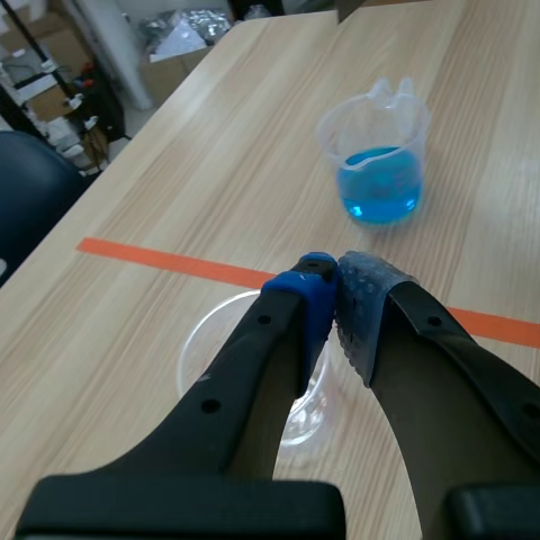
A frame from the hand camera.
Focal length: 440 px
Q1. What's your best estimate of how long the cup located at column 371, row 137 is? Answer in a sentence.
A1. The physical length of the cup located at column 371, row 137 comes to roughly 11.4 centimeters.

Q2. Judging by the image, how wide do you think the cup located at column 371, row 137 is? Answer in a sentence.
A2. A gripper closing on the cup located at column 371, row 137 needs an opening of about 7.6 centimeters.

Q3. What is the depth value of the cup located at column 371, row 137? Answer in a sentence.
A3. The z-distance from the camera to the cup located at column 371, row 137 is 41.7 centimeters.

